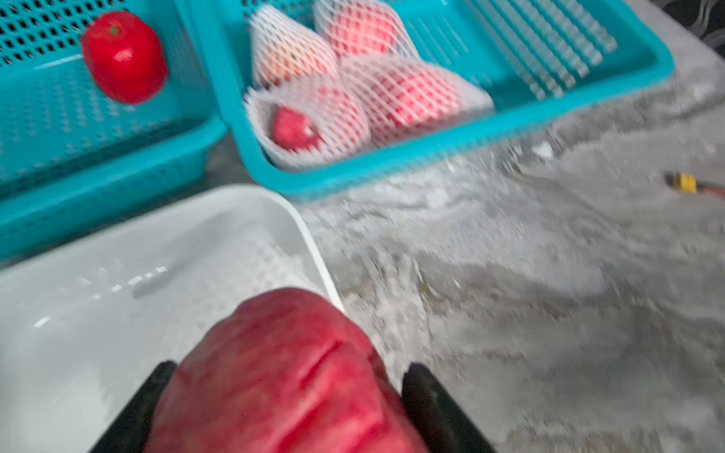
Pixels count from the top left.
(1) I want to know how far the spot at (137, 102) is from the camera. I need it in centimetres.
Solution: 31.6 centimeters.
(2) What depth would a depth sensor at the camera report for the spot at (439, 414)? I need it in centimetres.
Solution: 8.6 centimeters.
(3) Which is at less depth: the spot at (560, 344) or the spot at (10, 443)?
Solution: The spot at (10, 443).
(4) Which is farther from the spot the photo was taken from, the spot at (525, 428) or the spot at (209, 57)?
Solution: The spot at (525, 428).
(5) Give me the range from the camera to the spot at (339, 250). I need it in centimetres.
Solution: 31.6 centimeters.
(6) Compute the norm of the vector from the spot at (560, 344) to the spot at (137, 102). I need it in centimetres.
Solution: 42.4 centimeters.
